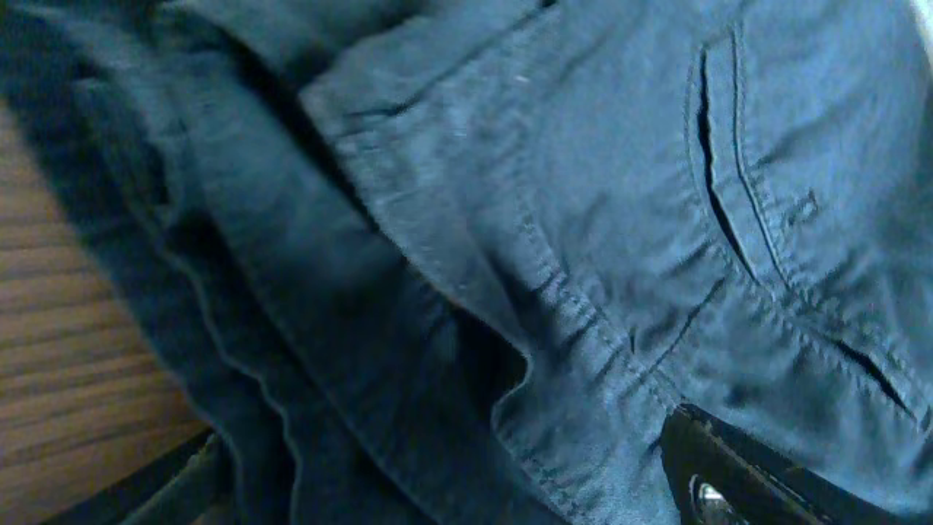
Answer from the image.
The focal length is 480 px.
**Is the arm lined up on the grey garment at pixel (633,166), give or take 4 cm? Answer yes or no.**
No

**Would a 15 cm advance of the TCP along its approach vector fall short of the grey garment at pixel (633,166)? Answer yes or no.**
No

